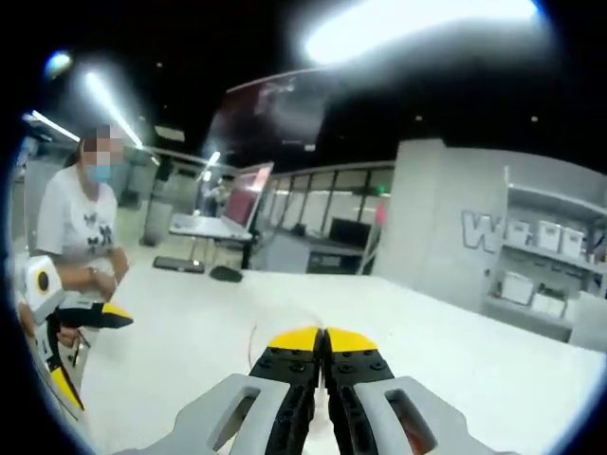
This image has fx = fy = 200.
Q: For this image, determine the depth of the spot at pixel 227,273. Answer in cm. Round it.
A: 54 cm.
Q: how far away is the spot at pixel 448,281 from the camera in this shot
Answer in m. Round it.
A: 2.24 m.
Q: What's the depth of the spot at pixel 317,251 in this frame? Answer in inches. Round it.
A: 92 in.
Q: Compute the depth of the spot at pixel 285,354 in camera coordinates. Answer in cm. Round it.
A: 7 cm.
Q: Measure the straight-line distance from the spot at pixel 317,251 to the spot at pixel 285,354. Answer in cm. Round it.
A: 226 cm.
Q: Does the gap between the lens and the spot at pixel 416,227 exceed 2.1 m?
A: Yep.
